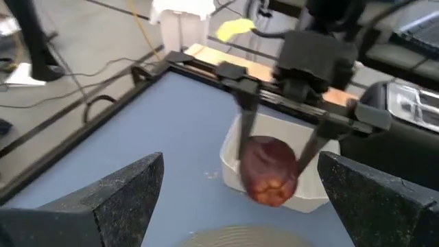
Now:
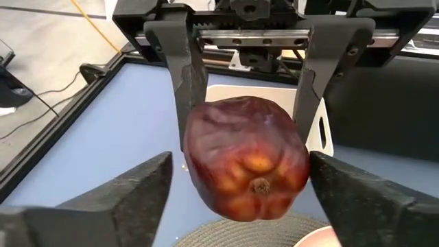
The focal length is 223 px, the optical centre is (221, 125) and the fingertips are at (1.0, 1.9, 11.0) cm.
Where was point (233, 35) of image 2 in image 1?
[280, 99]
